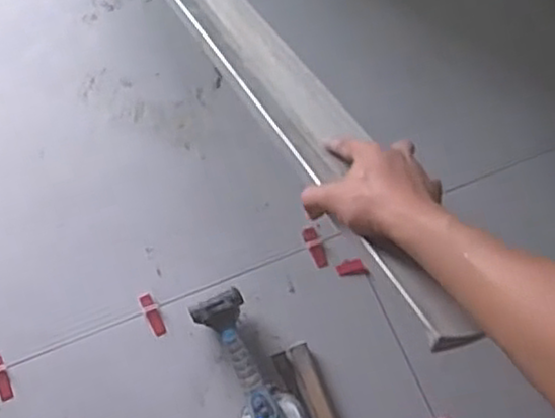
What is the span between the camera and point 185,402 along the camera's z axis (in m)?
1.239

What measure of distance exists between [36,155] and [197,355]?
476mm

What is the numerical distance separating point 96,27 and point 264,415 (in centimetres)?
81.3

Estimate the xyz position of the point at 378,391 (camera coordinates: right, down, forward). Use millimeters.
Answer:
(179, 327, 1305)

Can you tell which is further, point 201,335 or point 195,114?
point 195,114

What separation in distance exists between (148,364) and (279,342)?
0.766 ft

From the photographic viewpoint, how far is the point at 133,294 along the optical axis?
126.9 centimetres

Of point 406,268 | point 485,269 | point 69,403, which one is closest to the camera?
point 485,269

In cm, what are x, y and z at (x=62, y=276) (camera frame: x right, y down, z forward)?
(-38.6, 12.1, 126.0)

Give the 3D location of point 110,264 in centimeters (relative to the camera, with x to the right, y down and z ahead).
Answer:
(-30.1, 10.0, 127.9)

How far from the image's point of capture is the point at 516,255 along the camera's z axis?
525mm

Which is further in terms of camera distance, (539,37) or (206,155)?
(539,37)

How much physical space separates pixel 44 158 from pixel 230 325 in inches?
18.90

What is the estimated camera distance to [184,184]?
134.6 cm

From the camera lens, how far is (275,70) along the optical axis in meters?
0.836

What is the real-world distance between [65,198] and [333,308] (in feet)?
1.744

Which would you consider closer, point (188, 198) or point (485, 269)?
point (485, 269)

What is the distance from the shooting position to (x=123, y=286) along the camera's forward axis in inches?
50.08

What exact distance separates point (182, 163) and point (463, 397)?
2.123 feet

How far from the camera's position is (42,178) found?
1.306 meters

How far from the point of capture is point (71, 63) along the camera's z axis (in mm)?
1391

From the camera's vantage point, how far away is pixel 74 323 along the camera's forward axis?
124.3 cm

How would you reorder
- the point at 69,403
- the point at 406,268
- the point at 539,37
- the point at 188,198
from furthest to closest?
the point at 539,37, the point at 188,198, the point at 69,403, the point at 406,268
